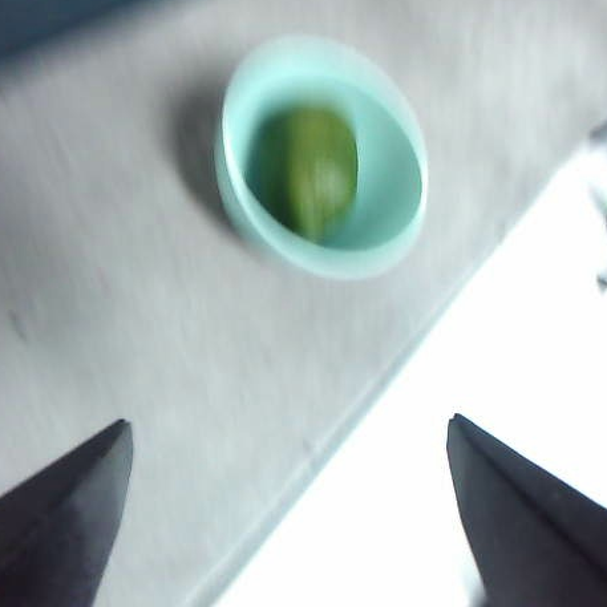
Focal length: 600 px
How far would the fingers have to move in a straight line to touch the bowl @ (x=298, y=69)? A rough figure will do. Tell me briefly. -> 0.25 meters from the fingertips.
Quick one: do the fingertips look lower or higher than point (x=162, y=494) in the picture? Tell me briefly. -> The fingertips are higher in the picture.
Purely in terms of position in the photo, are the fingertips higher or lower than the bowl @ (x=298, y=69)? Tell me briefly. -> In the photo, the fingertips appear lower than the bowl @ (x=298, y=69).
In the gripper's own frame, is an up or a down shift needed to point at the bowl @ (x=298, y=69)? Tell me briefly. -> The gripper should go up.
